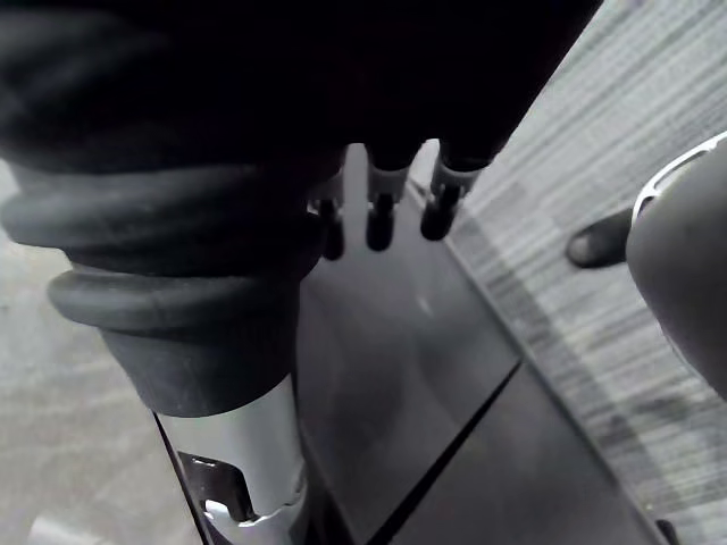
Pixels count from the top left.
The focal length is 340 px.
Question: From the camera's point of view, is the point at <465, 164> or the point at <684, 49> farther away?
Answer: My answer is the point at <684, 49>.

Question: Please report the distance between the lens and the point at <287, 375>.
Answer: Depth: 7.4 centimeters.

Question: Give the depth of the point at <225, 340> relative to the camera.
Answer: Its depth is about 5.8 centimeters.

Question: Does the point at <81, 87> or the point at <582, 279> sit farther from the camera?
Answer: The point at <582, 279>.

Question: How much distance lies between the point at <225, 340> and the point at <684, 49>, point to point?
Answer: Close to 66.9 centimeters.

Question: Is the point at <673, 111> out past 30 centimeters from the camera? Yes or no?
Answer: Yes.

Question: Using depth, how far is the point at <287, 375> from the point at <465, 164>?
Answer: About 9.3 centimeters.

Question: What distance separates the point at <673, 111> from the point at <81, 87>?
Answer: roughly 64.7 centimeters

